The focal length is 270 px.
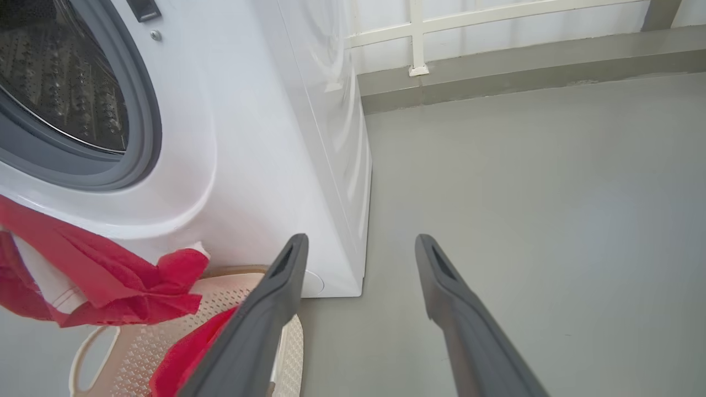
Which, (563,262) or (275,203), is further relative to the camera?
(563,262)

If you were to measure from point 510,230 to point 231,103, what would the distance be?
0.56m

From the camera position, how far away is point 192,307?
0.29 metres

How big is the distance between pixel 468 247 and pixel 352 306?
264 millimetres

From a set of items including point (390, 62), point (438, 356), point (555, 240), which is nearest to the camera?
point (438, 356)

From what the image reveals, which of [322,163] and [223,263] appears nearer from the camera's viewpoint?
[322,163]

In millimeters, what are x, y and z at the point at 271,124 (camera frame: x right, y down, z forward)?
(-77, -94, 259)

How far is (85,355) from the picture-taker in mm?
374

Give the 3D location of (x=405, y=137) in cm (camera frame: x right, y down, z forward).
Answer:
(17.6, -28.1, 90.2)

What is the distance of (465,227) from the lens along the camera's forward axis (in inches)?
23.23

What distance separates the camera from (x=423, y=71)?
3.407 feet

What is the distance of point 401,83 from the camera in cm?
102.9

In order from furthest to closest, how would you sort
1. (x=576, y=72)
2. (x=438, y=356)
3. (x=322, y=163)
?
1. (x=576, y=72)
2. (x=438, y=356)
3. (x=322, y=163)

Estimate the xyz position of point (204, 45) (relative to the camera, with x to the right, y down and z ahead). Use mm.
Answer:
(-118, -142, 214)

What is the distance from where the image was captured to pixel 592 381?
36.0 centimetres

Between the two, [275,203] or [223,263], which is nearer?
[275,203]

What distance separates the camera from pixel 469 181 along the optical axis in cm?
69.3

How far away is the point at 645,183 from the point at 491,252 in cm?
40.5

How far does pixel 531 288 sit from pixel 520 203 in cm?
21.9

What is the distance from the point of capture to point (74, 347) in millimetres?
577

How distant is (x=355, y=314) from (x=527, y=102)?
3.016 feet

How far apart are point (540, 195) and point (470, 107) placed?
492 millimetres

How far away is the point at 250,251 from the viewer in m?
0.41
